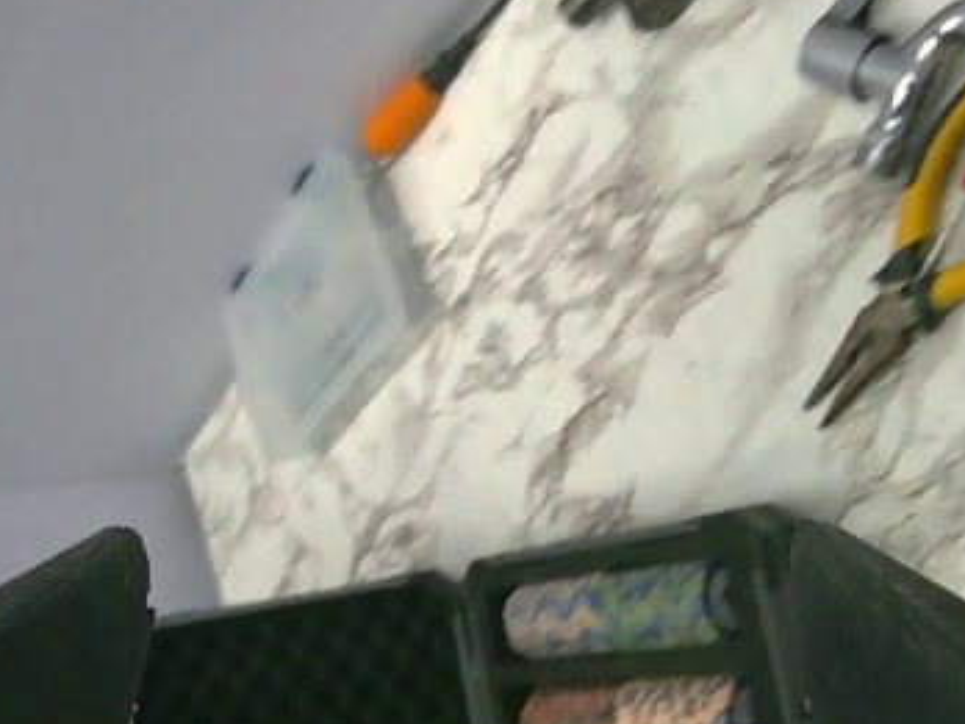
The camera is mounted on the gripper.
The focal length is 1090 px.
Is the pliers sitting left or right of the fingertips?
Right

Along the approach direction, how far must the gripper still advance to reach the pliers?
0.236 m

